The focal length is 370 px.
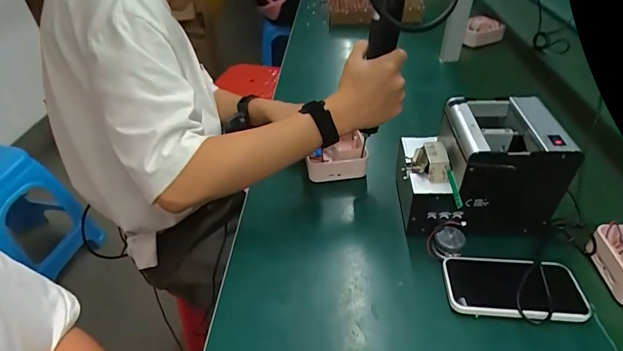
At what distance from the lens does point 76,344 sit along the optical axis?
1.190 ft

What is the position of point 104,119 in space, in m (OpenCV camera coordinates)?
(-0.263, -0.071, 0.473)

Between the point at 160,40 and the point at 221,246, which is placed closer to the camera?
the point at 160,40

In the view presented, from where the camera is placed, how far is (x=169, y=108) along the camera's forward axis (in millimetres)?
466

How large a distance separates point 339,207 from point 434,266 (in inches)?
6.38

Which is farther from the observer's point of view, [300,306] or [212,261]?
[212,261]

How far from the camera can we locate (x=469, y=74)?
3.256ft

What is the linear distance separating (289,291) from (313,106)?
24.4cm

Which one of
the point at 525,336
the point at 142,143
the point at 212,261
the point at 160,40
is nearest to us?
the point at 525,336

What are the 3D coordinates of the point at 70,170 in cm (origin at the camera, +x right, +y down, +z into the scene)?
(-41.9, -0.8, 64.9)

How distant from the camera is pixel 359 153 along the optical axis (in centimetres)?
60.3

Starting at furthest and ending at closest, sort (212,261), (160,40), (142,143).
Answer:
(212,261) → (160,40) → (142,143)

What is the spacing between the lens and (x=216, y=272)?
2.006 ft

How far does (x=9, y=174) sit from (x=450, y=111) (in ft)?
4.927

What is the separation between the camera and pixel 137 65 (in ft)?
1.517

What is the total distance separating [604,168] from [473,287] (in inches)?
17.39

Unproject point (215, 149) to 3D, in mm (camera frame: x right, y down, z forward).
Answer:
(-118, -33, 460)

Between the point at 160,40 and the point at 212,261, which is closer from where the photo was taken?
the point at 160,40

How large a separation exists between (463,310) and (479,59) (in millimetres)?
791

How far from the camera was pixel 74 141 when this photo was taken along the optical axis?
591mm

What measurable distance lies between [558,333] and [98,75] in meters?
0.628

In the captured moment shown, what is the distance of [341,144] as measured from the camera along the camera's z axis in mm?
642

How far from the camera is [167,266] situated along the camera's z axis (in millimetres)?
678
